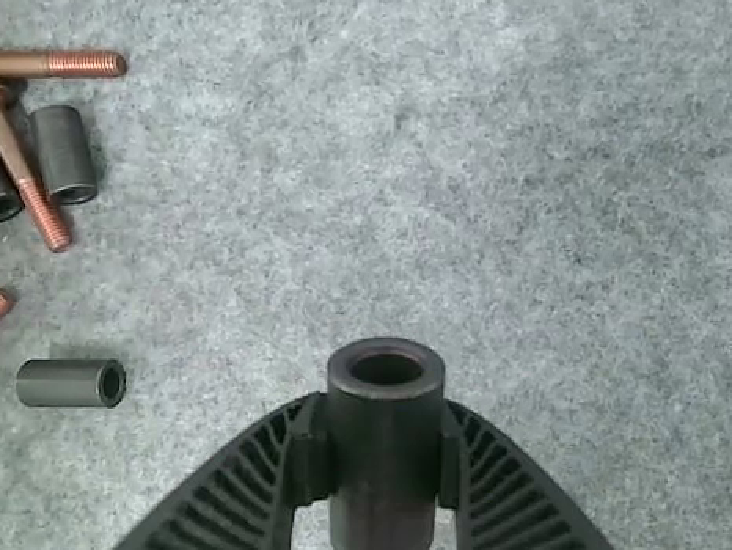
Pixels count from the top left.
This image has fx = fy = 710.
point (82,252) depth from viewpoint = 29 cm.
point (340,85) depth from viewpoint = 27 cm.
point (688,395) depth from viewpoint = 23 cm.
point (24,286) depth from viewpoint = 29 cm.
